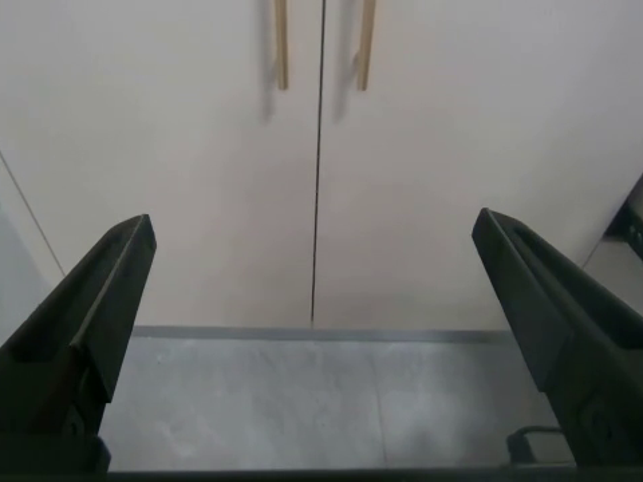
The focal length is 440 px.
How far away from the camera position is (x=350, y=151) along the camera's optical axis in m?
0.507

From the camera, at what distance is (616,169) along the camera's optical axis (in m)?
0.529

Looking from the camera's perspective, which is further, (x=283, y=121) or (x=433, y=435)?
(x=433, y=435)

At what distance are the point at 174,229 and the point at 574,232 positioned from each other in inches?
20.99

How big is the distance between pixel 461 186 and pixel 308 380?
1.474 ft

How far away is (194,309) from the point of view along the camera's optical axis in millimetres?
703

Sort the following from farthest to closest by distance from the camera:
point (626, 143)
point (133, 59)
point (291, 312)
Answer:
point (291, 312) > point (626, 143) > point (133, 59)

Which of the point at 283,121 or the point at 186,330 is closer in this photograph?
the point at 283,121

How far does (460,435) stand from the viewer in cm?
73.6

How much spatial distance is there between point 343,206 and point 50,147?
1.196 feet

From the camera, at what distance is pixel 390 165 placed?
1.705 feet

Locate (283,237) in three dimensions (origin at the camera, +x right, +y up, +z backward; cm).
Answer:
(-5.5, 0.5, -59.9)

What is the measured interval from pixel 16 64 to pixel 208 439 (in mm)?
601

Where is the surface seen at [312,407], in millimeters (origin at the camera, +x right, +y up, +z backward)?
(-17, -292, -755)

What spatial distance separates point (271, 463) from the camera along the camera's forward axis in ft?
2.266

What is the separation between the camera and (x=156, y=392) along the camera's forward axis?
0.751m

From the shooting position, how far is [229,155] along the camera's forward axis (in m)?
0.505
